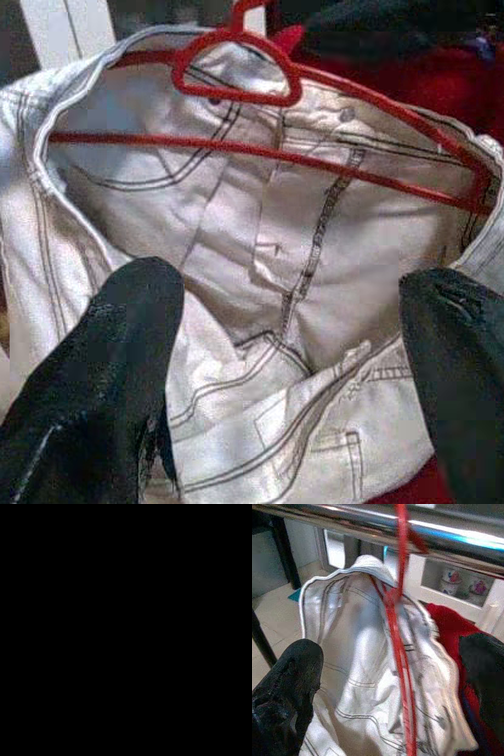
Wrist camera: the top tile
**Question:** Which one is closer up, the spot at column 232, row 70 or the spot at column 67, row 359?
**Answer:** The spot at column 67, row 359

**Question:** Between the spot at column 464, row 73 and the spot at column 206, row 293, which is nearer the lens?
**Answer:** The spot at column 464, row 73

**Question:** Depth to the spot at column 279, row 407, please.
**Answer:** 14.1 inches

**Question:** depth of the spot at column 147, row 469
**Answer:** 3.2 inches

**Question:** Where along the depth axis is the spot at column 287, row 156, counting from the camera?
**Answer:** 13.3 inches

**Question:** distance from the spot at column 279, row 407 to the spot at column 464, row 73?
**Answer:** 10.6 inches

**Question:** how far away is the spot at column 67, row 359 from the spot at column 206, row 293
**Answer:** 14.6 inches

